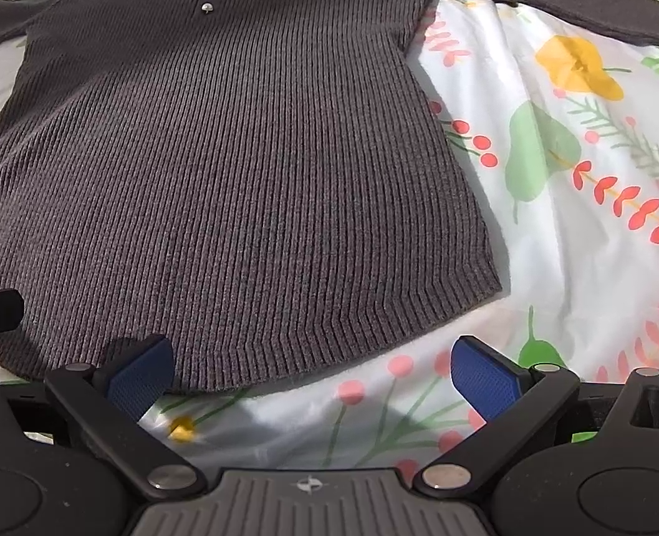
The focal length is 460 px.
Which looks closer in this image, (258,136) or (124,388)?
(124,388)

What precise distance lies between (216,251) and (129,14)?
278 millimetres

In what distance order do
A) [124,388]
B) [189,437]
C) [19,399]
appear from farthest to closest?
[189,437]
[124,388]
[19,399]

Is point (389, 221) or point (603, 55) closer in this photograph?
point (389, 221)

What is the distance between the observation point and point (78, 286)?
229 millimetres

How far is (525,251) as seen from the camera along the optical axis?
0.778 ft

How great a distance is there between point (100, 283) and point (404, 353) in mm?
161

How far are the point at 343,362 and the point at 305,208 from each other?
0.281 ft

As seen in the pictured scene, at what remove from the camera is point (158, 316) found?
0.726 feet

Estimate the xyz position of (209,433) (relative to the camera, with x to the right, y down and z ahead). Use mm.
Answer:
(-54, 76, 198)

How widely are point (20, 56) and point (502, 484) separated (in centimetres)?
49.5

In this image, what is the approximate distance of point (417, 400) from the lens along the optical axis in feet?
0.672

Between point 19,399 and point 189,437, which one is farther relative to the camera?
point 189,437

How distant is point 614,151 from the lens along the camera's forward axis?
0.878ft

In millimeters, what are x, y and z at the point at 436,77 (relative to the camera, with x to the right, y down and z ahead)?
(77, -133, 303)

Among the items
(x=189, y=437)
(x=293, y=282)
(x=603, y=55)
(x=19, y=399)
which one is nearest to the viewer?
(x=19, y=399)

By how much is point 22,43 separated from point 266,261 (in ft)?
1.238

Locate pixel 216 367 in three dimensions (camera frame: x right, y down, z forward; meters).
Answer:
(-0.052, 0.047, 0.209)

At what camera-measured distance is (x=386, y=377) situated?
210mm

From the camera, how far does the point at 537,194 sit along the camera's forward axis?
0.835 feet

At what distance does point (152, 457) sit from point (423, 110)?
26.1cm

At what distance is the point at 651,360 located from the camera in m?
0.206

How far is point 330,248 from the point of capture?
23.7cm
